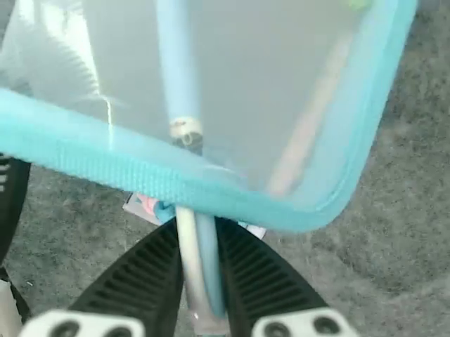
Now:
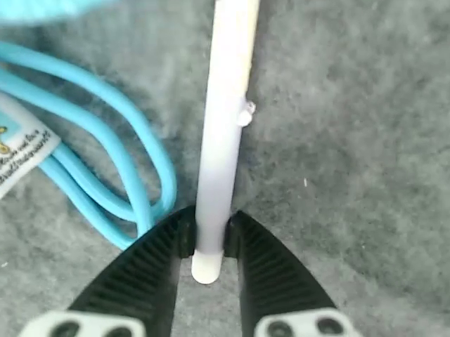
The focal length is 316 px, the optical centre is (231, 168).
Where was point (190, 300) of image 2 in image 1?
hidden
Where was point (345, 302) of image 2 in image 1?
[335, 281]
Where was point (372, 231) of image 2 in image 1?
[355, 241]
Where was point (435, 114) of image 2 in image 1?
[395, 181]
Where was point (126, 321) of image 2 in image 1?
on the gripper
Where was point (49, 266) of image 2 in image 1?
hidden
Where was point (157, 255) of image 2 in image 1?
on the gripper
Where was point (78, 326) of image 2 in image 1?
on the gripper
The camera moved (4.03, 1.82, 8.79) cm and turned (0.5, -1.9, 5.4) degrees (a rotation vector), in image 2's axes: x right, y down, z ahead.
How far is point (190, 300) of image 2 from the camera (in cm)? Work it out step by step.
Same point in image 1: hidden, so can't triangulate
Depth ≈ 13.6 cm
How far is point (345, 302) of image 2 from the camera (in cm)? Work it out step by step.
Same point in image 1: (335, 281)
Lens distortion: small
Corrected for the turn = (335, 281) rotated by (-0.5, 1.9, -5.4) degrees = (358, 275)
Disparity in y = 275 − 302 = -27 px
Pixels from centre = 275 − 168 = 107 px
Depth = (focal length × move down − pixels from centre × move ahead) / disparity = (316 × 1.82 − 107 × 8.79) / (-27) = (575.12 − 940.53) / (-27) = -365.41 / (-27) = 13.5 cm
